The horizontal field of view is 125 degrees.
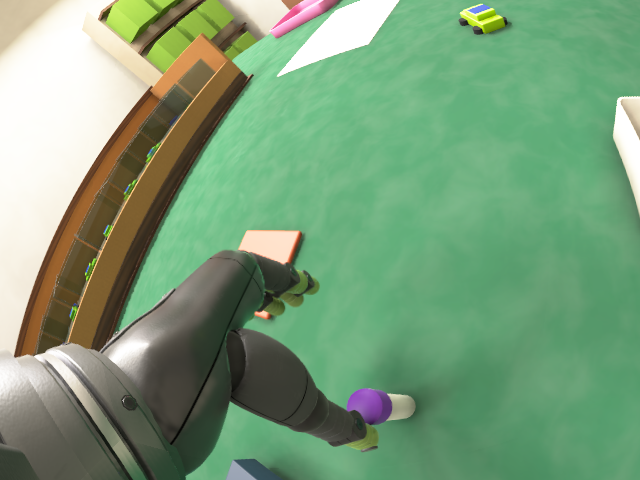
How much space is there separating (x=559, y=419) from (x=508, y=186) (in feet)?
0.68

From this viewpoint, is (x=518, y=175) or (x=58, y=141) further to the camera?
(x=58, y=141)

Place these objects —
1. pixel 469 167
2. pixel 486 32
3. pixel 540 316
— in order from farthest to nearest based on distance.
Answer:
pixel 486 32
pixel 469 167
pixel 540 316

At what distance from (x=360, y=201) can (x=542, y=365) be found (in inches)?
10.10

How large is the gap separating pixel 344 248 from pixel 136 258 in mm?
683

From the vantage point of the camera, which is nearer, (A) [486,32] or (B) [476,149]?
(B) [476,149]

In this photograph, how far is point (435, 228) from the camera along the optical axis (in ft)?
0.87

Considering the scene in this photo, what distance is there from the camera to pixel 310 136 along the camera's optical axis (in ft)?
1.58

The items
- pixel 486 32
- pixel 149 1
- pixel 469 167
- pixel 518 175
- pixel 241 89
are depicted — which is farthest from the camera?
pixel 149 1

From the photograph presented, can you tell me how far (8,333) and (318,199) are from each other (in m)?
2.57

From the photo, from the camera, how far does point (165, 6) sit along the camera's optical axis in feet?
4.92

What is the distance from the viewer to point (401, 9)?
0.58m

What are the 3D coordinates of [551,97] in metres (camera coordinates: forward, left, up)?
(0.238, -0.271, 0.167)

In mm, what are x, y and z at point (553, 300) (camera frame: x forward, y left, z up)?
(171, -179, -46)

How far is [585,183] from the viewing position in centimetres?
18.5

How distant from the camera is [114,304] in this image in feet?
2.19

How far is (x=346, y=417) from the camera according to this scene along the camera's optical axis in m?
0.12

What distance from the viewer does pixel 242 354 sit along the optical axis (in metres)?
0.09

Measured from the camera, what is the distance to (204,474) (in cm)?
26.9

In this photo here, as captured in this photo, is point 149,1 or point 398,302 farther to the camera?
point 149,1

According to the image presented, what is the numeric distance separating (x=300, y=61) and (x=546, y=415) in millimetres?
911

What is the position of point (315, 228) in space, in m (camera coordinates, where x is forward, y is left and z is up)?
(0.364, 0.006, 0.014)

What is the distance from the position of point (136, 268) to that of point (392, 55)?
2.706 ft
